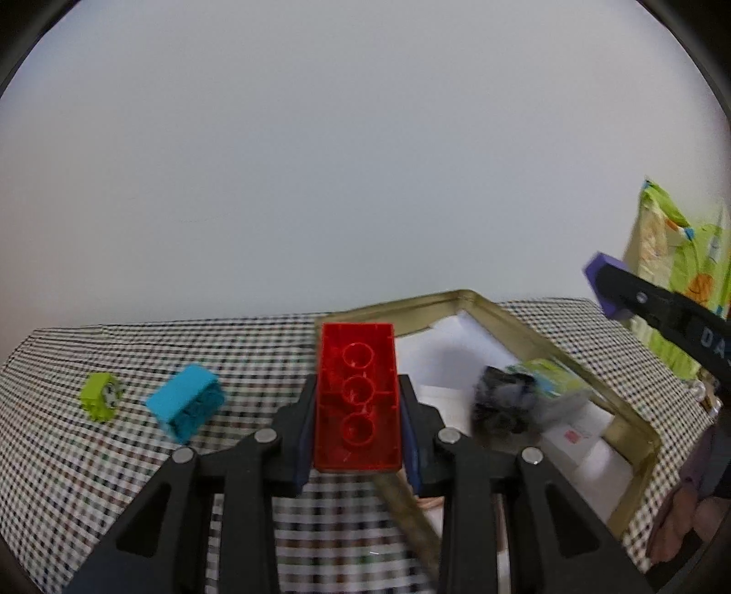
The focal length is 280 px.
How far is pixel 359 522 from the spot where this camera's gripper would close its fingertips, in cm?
10.6

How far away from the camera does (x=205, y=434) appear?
197mm

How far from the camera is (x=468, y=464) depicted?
2.45 inches

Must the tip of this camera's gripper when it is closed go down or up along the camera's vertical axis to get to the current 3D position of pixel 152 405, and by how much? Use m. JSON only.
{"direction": "down", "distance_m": 0.041}

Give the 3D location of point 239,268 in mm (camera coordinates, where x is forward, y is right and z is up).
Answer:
(361, -166, 60)

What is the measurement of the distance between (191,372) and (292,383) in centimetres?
10.0

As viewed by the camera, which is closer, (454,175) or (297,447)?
(297,447)

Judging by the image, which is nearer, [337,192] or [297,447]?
[297,447]

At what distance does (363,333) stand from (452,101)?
38.7 centimetres

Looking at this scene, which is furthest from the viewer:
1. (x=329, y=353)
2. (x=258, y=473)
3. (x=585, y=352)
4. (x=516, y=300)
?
(x=516, y=300)

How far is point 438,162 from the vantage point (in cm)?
34.7

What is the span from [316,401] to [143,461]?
7.74 inches

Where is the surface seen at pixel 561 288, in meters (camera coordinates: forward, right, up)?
(0.478, 0.434, 0.050)

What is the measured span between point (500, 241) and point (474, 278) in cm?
8.2

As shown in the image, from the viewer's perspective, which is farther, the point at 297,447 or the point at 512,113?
the point at 512,113

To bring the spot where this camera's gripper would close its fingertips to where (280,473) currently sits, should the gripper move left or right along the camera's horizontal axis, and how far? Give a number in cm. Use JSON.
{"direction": "left", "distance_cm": 2.1}

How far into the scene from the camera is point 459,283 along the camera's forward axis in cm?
44.2

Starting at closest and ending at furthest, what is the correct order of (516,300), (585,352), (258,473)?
1. (258,473)
2. (585,352)
3. (516,300)

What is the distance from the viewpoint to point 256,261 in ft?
1.183

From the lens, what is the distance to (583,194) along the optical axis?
0.374 m

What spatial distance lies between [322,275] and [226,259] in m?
0.139

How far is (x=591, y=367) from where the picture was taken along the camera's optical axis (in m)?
0.276

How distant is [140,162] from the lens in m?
0.254

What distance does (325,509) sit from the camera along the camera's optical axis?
154mm

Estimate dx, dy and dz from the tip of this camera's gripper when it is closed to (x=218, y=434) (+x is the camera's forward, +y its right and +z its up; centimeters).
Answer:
(6.8, -11.8, -6.9)

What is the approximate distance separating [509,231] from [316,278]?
1.095 ft

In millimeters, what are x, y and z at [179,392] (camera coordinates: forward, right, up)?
(189, -147, -67)
